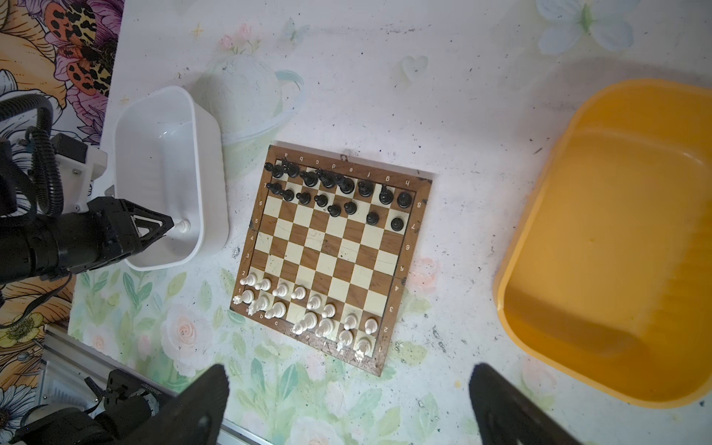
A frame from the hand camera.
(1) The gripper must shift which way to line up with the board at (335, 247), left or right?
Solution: Left.
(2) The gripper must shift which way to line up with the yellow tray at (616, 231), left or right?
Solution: Right.
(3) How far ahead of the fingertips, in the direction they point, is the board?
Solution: Approximately 23.1 centimetres.
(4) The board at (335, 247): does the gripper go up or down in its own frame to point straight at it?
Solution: Down.
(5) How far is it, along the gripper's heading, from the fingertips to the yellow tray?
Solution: Approximately 17.2 centimetres.
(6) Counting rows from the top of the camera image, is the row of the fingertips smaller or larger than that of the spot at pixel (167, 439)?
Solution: Smaller.
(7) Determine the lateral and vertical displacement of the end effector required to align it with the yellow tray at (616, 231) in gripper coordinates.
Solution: Right by 28.5 centimetres, then down by 2.7 centimetres.
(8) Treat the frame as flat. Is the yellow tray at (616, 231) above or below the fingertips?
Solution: Above.
